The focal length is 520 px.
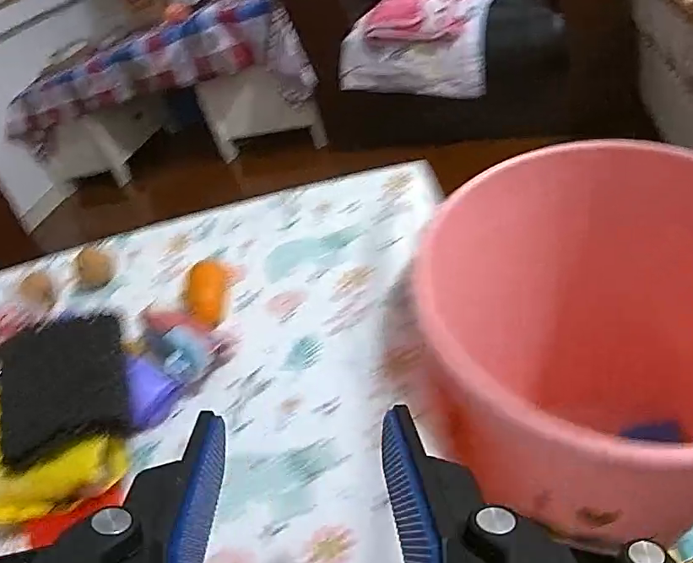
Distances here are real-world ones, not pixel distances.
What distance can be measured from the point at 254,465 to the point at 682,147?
3.388ft

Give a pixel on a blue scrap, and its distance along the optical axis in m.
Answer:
(649, 431), 0.333 m

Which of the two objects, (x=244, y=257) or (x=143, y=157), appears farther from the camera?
(x=143, y=157)

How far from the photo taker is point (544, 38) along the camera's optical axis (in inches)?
44.06

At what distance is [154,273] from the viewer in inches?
15.03

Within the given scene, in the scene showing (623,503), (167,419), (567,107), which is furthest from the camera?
(567,107)

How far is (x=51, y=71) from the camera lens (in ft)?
5.802

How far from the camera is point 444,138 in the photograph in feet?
4.591

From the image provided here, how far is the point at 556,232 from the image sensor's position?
12.41 inches

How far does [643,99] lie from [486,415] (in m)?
1.300

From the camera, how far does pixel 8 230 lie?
1.081 m

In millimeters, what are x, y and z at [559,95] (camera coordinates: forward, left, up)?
(1205, -555, 475)

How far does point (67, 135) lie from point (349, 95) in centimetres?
120.8

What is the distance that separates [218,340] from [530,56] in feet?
3.895

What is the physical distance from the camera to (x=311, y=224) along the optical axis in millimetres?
368

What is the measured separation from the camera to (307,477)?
0.218 m

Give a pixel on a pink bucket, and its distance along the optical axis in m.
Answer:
(628,342), 0.339 m

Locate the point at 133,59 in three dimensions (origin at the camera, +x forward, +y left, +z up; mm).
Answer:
(1489, 681, 732)

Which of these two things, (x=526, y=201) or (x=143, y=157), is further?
(x=143, y=157)
